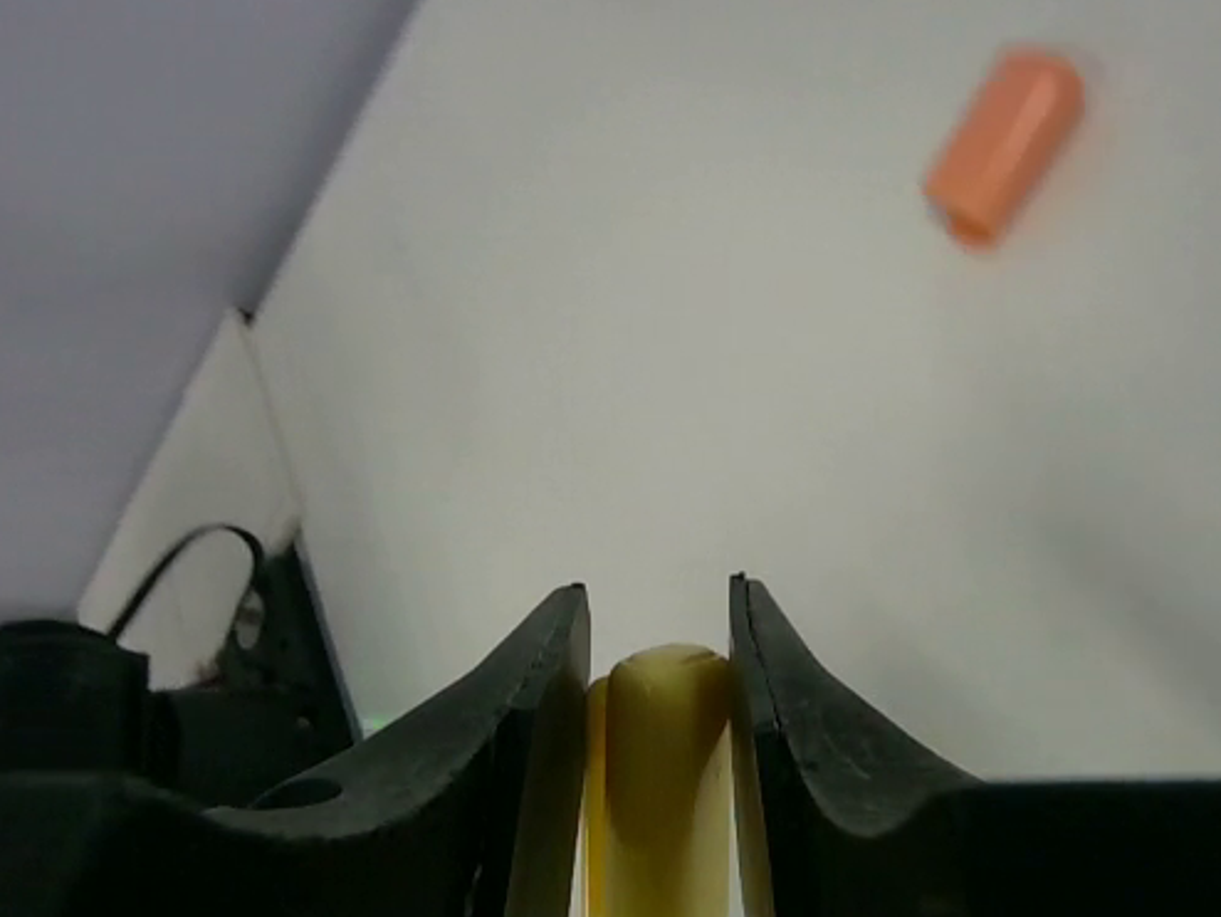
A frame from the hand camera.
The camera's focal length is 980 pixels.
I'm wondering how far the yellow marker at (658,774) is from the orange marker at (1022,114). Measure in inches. 6.5
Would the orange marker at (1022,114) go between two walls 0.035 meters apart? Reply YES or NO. YES
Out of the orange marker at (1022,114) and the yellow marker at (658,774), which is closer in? yellow marker
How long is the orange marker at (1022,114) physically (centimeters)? 4.3
